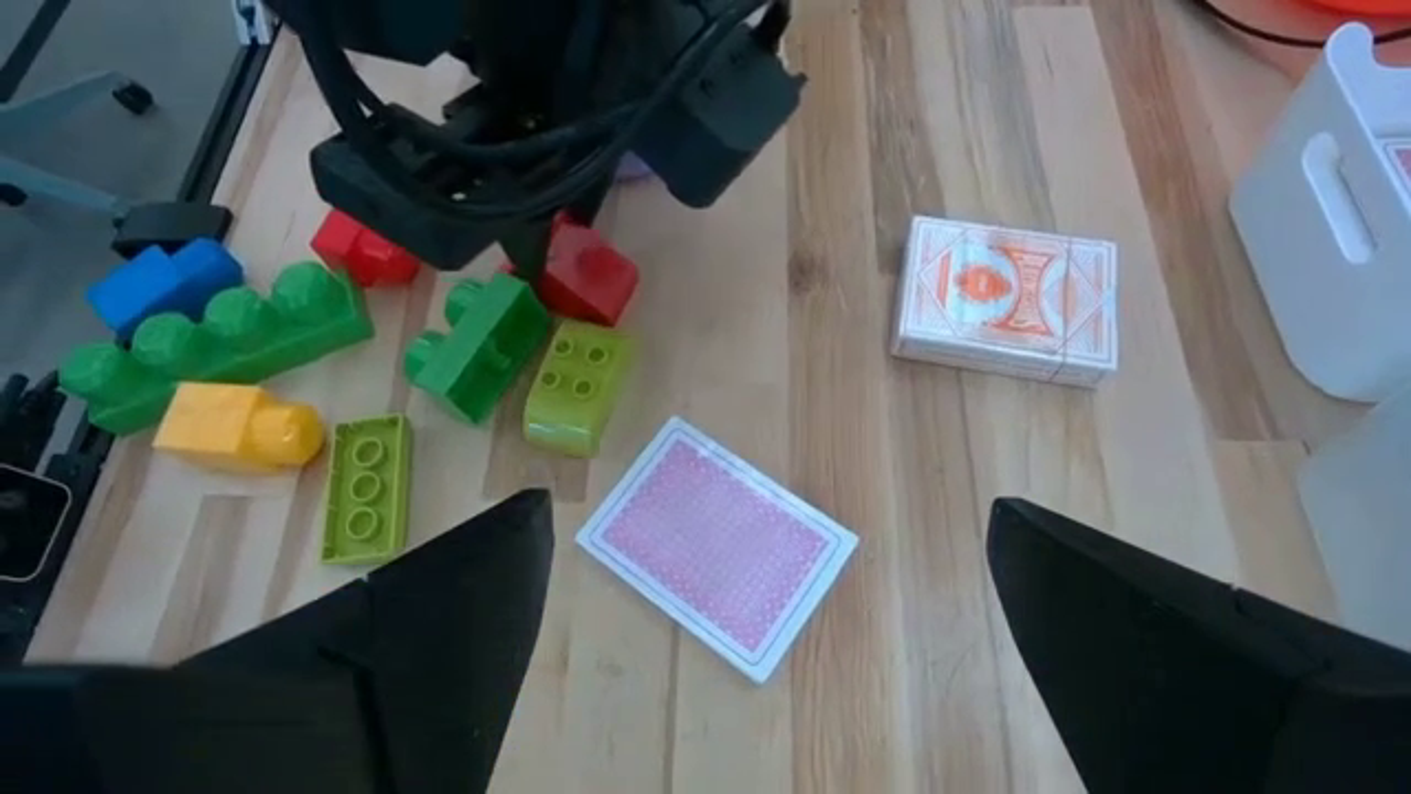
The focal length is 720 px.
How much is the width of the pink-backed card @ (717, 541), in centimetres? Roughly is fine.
9cm
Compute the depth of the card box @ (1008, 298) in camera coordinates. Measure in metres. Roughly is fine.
0.31m
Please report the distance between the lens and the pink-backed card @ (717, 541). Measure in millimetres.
279mm
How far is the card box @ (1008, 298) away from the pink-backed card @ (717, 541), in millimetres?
166mm
